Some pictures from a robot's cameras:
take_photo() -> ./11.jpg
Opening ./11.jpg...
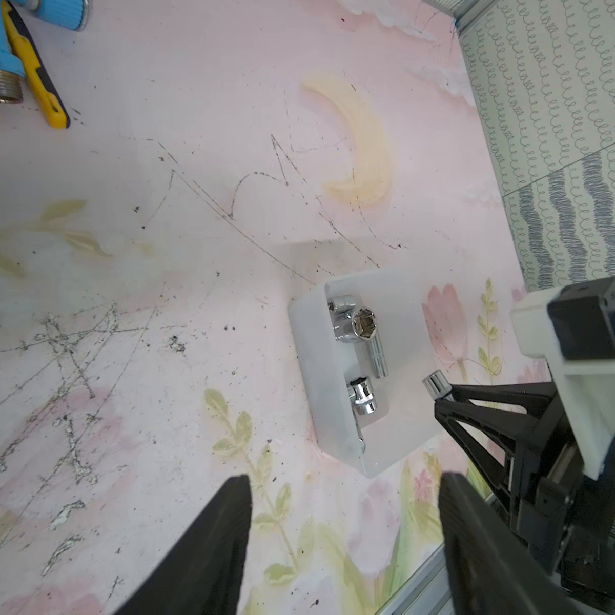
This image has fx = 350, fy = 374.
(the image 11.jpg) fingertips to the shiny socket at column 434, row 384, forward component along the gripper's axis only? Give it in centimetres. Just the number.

15.7

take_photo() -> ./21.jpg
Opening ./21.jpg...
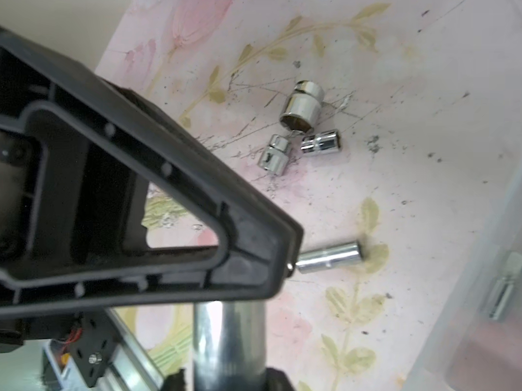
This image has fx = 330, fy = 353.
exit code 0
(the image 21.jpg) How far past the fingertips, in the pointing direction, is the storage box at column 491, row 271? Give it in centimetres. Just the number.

9.5

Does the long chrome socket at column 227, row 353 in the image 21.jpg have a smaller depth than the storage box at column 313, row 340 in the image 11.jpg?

yes

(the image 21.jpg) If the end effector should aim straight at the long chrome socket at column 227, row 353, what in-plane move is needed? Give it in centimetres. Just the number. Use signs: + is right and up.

0.1, 2.1

